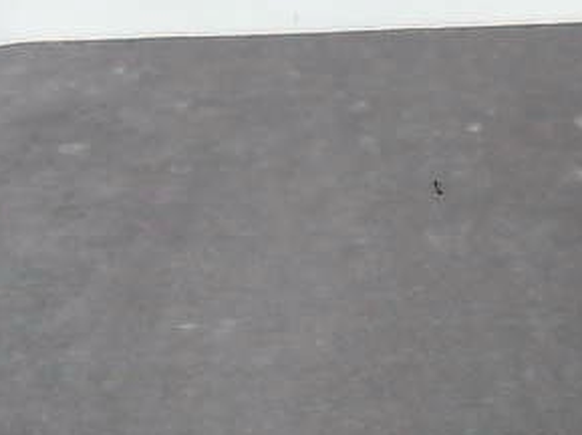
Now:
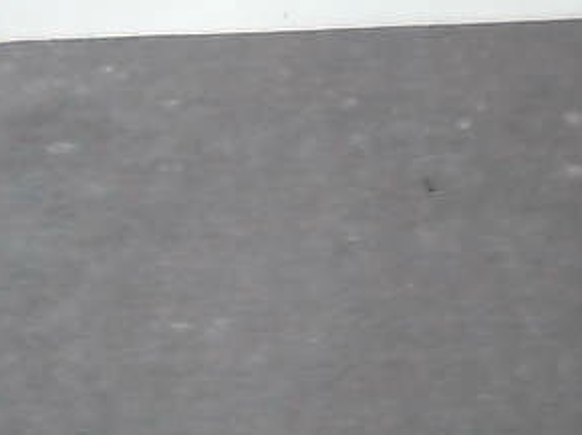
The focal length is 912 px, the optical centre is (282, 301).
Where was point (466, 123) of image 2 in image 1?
[476, 127]
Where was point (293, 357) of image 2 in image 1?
[298, 359]
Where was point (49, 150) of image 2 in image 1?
[59, 150]
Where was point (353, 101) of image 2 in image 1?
[363, 104]
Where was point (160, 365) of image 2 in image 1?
[166, 365]
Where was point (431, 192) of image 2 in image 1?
[441, 195]
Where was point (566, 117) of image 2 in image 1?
[577, 121]
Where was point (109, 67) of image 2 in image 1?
[121, 68]
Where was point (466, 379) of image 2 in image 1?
[471, 383]
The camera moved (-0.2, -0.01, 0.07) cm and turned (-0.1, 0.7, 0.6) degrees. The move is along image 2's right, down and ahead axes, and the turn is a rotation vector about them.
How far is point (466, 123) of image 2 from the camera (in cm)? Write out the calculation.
Match in image 1: (476, 127)
Lens distortion: small
Corrected for the turn = (476, 127) rotated by (0.1, -0.7, -0.6) degrees = (463, 124)
Disparity in x = 463 - 466 = -3 px, too small to triangulate
Depth by eye ~ 54.2 cm
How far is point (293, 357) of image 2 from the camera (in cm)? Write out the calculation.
Match in image 1: (298, 359)
Lens distortion: small
Corrected for the turn = (298, 359) rotated by (0.1, -0.7, -0.6) degrees = (287, 357)
Disparity in x = 287 - 293 = -6 px, too small to triangulate
Depth by eye ~ 35.5 cm
